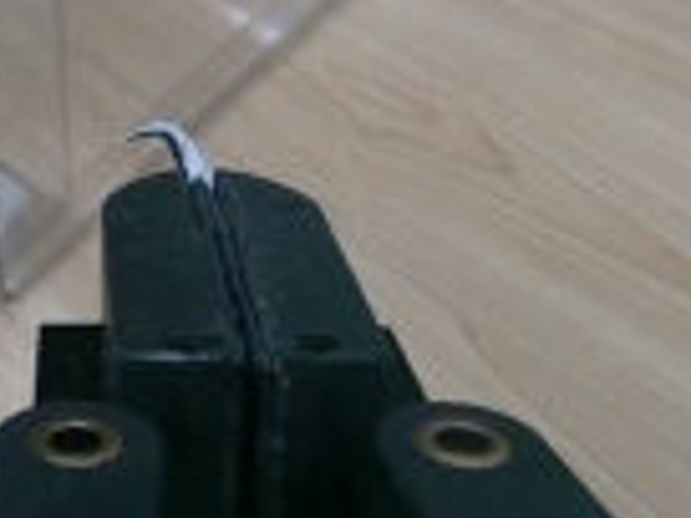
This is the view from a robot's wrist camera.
Is pixel (12, 342) in excess of 10 cm from the lens? Reply YES or NO.
YES.
Is pixel (109, 505) in excess of 11 cm from the lens? Reply YES or NO.
NO.
Is pixel (652, 124) in excess of 20 cm from the lens? Reply YES or NO.
YES.
Is pixel (22, 352) in excess of 50 cm from the lens? Reply YES or NO.
NO.
Is pixel (556, 185) in excess of 70 cm from the lens? Reply YES or NO.
NO.
